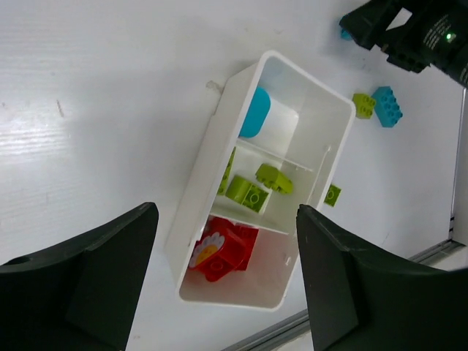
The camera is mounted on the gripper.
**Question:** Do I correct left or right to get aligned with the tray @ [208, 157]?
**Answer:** Left.

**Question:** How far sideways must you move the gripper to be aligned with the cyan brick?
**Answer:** Right: 2.9cm.

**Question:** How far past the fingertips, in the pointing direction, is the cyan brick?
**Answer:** 19.4cm.

